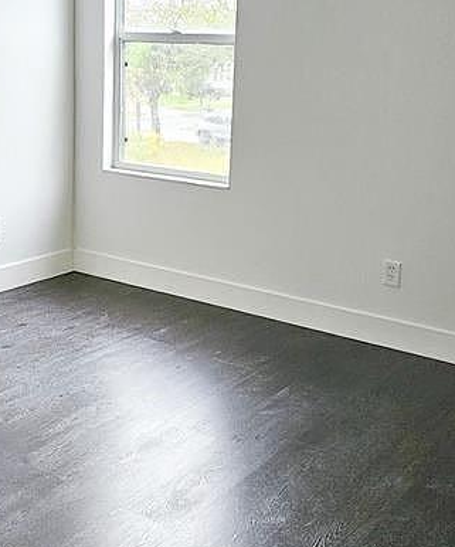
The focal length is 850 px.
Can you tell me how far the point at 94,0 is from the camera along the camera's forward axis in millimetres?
4428

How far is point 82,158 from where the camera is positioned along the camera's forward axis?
15.5ft

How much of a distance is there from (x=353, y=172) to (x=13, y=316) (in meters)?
1.74

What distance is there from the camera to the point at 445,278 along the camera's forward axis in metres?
3.64

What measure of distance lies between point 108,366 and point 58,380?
0.24 metres

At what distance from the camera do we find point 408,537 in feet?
7.98

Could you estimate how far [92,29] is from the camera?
4482 mm

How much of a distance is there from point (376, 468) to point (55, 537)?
41.1 inches

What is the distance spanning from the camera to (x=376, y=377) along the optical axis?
3515mm

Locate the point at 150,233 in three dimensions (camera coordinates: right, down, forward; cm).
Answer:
(-41, -22, 452)

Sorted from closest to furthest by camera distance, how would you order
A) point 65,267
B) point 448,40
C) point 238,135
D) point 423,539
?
1. point 423,539
2. point 448,40
3. point 238,135
4. point 65,267

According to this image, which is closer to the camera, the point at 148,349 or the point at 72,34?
the point at 148,349

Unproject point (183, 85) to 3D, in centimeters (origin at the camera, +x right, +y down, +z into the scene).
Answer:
(-23, -97, 434)

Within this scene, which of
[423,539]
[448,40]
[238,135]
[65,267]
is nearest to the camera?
[423,539]

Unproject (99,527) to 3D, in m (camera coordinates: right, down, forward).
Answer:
(-0.35, 0.70, 2.41)

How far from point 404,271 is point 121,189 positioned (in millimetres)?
1658

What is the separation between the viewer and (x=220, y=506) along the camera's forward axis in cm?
254

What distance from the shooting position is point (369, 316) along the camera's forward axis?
12.7ft

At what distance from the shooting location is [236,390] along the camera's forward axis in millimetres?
3345

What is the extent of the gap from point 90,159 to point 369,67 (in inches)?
69.3

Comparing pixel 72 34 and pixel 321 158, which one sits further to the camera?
pixel 72 34

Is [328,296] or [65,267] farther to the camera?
[65,267]

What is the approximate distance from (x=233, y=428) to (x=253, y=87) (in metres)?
1.71
